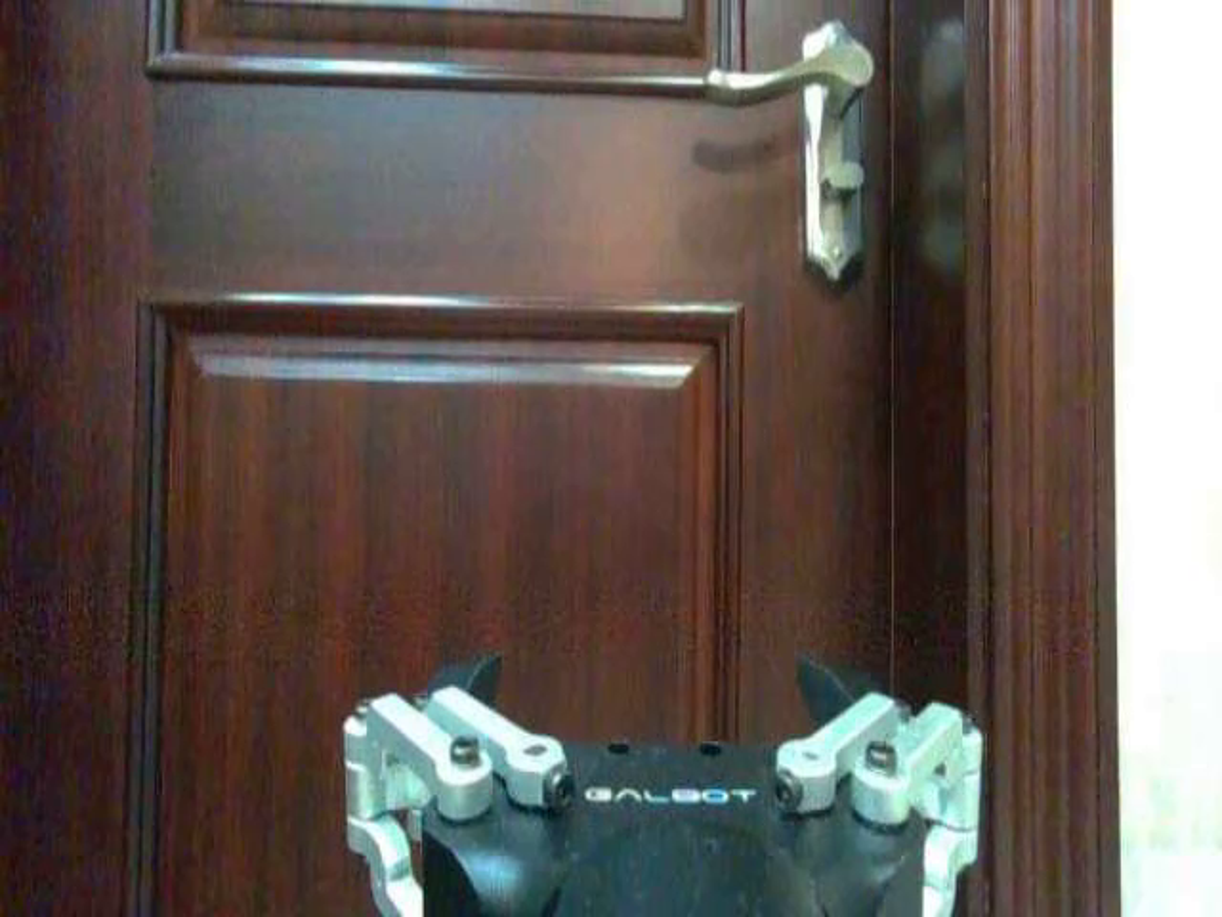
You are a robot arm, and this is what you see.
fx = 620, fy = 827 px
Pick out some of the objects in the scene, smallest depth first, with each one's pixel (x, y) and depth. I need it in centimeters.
- silver door handle: [835, 67], 43.3 cm
- brown wooden door: [434, 335], 47.3 cm

